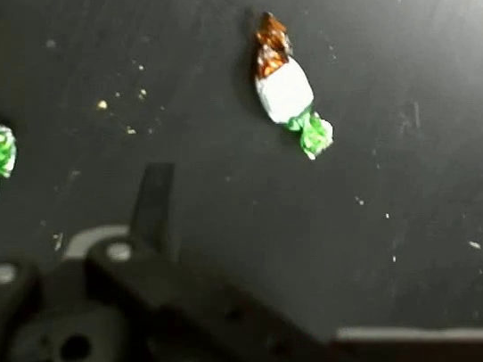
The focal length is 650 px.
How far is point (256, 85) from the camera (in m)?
0.268
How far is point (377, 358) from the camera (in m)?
0.089
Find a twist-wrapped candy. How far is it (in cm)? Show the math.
Pixel: (282, 79)
Edges: (261, 99), (306, 78)
Apparent size = √((306 − 261)² + (99 − 78)²) = 50 px
Real size ≈ 2.2 cm
Distance = focal length × real size ÷ apparent size = 650 × 2.2 ÷ 50 = 28.6 cm
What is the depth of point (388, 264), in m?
0.336
